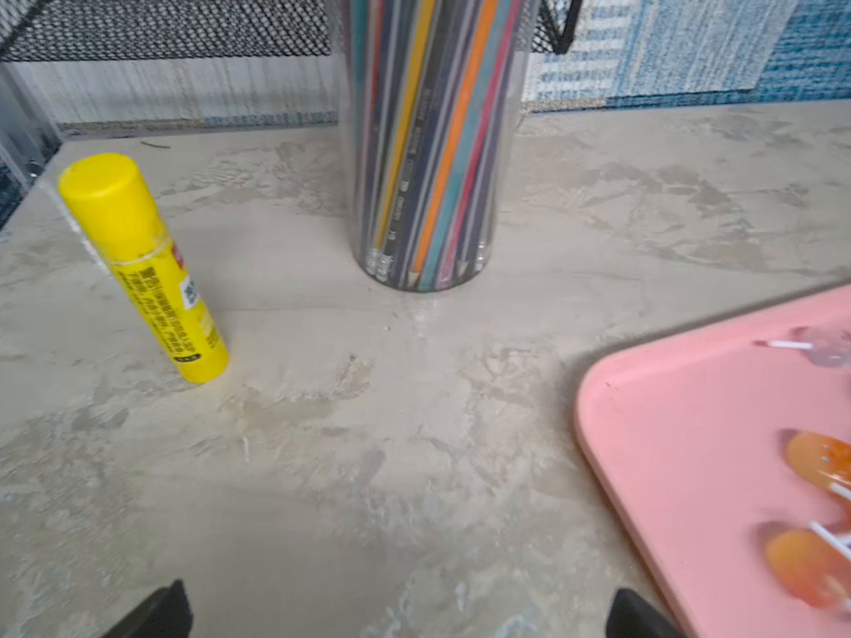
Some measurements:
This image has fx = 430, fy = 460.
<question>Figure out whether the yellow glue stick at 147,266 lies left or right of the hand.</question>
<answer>left</answer>
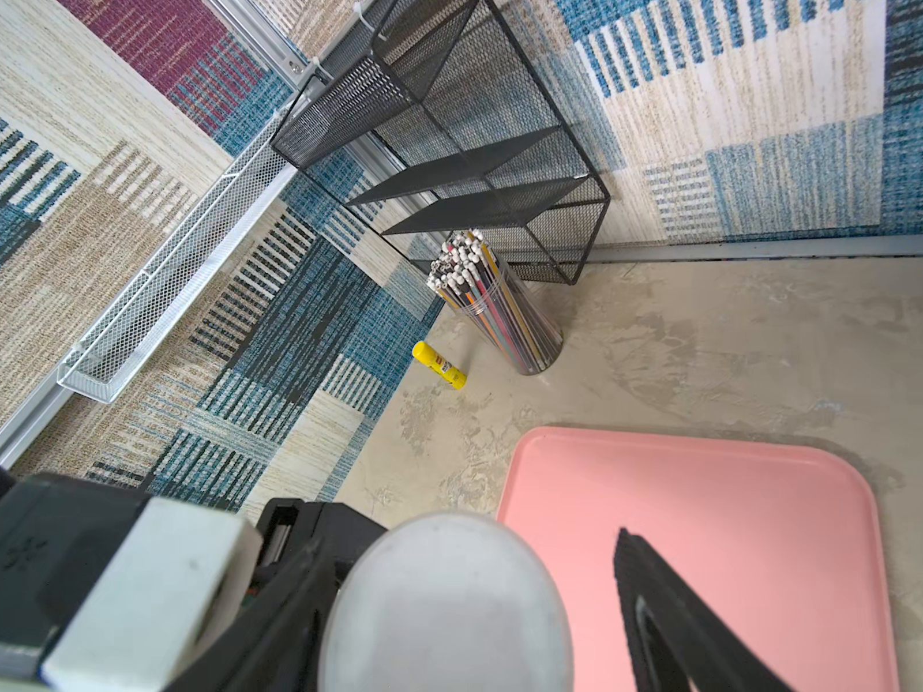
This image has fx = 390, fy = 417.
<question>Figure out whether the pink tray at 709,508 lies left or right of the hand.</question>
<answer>right</answer>
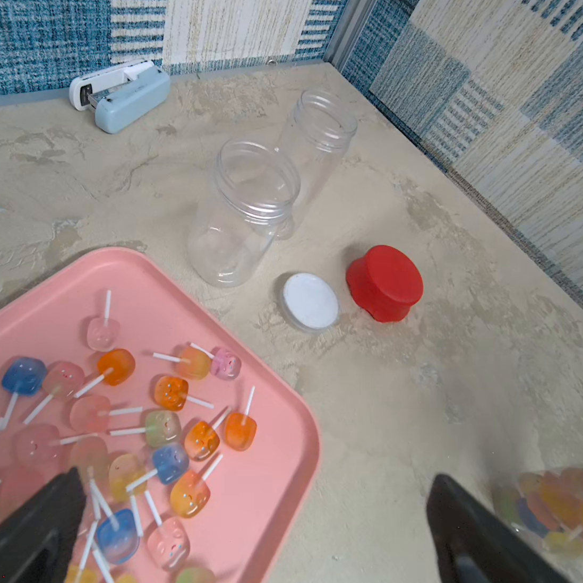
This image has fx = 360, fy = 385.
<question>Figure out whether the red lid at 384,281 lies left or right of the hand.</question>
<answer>right</answer>
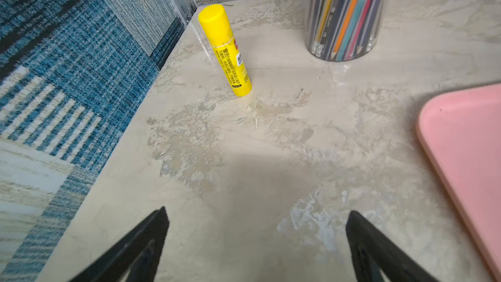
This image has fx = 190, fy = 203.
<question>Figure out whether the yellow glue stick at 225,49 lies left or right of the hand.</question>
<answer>left</answer>
